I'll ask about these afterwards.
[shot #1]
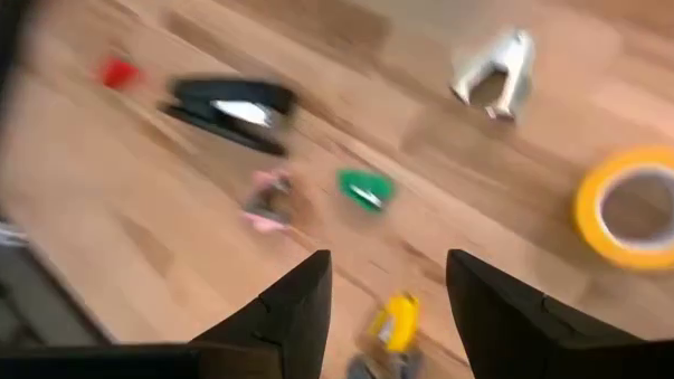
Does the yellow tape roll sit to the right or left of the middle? right
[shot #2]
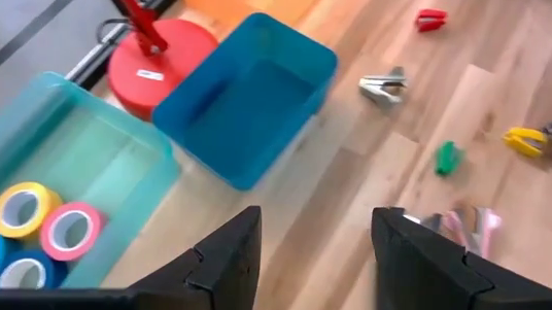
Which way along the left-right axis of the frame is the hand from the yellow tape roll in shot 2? right
